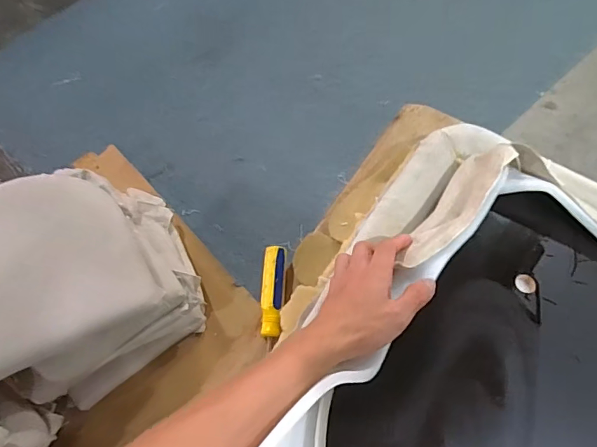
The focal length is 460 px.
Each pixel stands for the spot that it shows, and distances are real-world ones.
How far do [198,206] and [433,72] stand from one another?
142.7 cm

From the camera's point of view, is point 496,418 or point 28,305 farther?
point 28,305

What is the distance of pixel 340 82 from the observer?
2.065 metres

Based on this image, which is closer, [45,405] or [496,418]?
[496,418]

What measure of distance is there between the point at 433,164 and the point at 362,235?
0.124 metres

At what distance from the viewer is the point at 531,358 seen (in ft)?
1.387

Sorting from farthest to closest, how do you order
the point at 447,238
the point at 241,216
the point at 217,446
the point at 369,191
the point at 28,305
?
the point at 241,216
the point at 28,305
the point at 369,191
the point at 447,238
the point at 217,446

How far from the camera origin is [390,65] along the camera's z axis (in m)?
2.354

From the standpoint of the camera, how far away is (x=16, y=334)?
1.050 meters

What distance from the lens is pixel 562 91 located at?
207.3 centimetres

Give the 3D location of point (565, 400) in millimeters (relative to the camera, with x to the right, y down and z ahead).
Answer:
(243, 161, 404)

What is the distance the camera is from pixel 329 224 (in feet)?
1.982

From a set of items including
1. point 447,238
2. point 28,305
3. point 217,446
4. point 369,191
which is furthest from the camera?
point 28,305

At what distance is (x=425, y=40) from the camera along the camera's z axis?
240.1cm

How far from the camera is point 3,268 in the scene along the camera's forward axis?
1.064 metres

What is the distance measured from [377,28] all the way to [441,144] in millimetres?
1999

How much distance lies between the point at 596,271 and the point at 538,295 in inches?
2.84

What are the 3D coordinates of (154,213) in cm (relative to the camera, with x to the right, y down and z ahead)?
(-46.8, -3.0, 150.1)

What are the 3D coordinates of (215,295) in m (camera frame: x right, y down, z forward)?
(-0.279, 0.244, 1.532)

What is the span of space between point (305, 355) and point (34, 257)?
0.966 m

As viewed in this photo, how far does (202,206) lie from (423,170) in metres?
1.369

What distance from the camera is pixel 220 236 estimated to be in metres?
1.762

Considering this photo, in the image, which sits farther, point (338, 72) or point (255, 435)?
point (338, 72)
